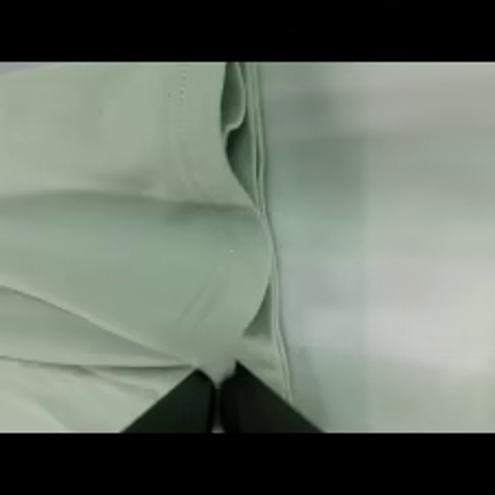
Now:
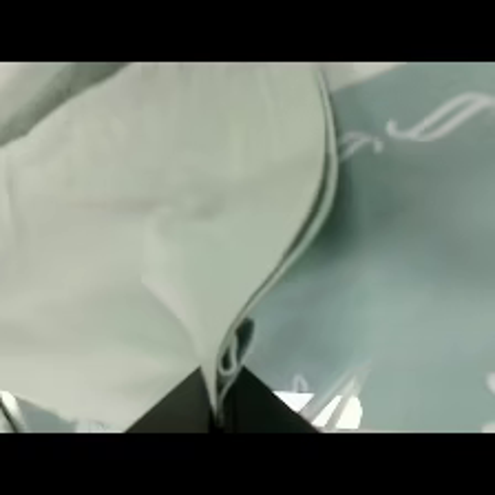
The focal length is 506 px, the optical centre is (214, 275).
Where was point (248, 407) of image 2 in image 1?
on the gripper
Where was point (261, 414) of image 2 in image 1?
on the gripper
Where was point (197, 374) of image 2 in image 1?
on the gripper
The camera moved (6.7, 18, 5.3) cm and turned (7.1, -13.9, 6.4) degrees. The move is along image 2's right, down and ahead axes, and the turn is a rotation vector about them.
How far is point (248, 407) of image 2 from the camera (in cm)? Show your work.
Match in image 1: it moves with the camera, so can't triangulate
Depth ≈ 14.7 cm
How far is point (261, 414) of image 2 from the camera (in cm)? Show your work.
Match in image 1: it moves with the camera, so can't triangulate
Depth ≈ 14.2 cm
